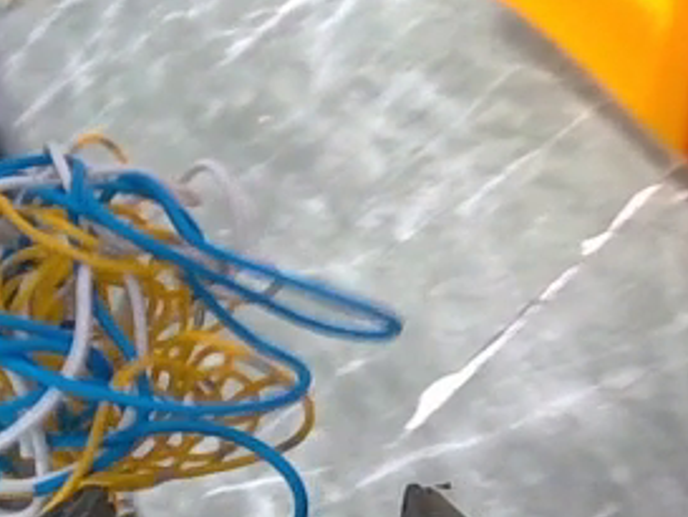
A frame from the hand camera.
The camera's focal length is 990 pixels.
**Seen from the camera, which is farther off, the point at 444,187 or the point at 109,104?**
the point at 109,104

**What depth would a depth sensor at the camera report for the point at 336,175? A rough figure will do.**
approximately 328 mm

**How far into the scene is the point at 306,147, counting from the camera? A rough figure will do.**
approximately 345 mm

